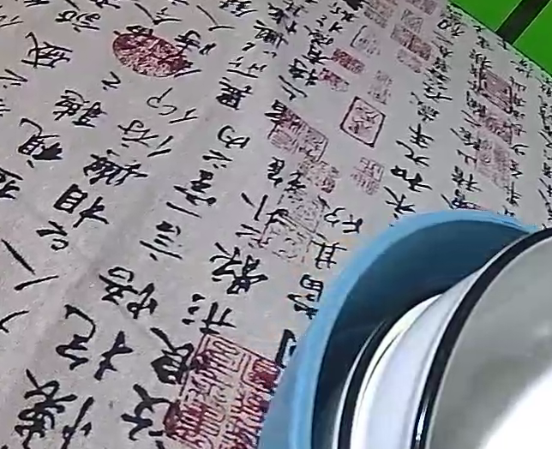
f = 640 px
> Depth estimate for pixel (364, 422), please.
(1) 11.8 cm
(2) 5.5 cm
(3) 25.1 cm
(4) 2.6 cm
1
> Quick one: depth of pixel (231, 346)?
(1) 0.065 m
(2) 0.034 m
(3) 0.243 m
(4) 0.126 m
3
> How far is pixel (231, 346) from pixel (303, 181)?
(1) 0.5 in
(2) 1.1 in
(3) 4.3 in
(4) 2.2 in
3
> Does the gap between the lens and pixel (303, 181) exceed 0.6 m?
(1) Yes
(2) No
2
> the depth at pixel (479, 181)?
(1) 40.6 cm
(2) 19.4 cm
1
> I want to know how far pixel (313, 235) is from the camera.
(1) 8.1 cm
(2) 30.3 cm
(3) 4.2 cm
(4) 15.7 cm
2
